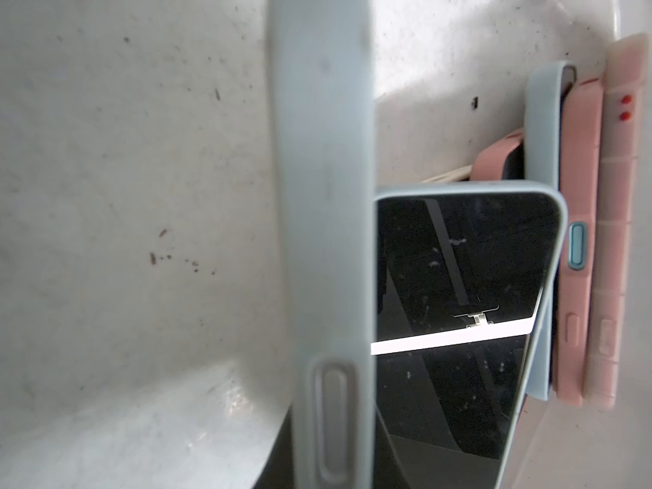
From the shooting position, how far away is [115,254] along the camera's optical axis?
78 millimetres

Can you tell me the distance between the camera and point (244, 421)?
0.11 meters

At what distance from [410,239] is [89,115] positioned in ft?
0.30

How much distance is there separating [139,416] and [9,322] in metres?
0.04

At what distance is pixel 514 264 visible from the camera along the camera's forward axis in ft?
0.31

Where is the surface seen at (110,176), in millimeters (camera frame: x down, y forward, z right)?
(-17, 73, -57)

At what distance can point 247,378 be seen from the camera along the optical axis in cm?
10.3

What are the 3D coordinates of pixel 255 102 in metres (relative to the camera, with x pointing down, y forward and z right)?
(-0.040, 0.084, -0.021)

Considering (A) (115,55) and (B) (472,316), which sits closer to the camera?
(A) (115,55)

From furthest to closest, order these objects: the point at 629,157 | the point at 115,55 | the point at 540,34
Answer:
the point at 540,34
the point at 629,157
the point at 115,55

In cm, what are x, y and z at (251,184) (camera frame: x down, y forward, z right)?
(-1.8, 8.8, -2.4)

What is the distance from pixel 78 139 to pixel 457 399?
146 millimetres

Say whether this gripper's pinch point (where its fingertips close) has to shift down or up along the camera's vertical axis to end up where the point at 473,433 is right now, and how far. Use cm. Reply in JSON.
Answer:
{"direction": "down", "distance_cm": 2.5}

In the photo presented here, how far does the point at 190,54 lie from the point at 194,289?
63 millimetres

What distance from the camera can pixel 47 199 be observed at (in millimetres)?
69

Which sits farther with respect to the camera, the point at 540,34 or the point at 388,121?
the point at 540,34

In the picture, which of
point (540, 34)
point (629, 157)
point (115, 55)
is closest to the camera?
point (115, 55)

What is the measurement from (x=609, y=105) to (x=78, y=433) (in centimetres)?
19.8

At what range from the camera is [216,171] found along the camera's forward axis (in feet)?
0.27

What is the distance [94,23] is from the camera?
6.6 cm

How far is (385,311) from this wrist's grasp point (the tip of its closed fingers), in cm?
3.3

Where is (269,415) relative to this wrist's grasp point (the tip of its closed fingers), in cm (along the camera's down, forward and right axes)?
(1.4, 1.5, -2.5)

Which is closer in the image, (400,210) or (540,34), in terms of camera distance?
(400,210)

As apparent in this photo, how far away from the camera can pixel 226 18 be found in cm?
7.6

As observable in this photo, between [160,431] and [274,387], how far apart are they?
0.04 metres

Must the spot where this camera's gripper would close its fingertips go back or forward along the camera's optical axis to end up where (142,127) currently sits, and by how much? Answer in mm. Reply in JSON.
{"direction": "back", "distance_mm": 22}

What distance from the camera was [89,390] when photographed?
0.08 metres
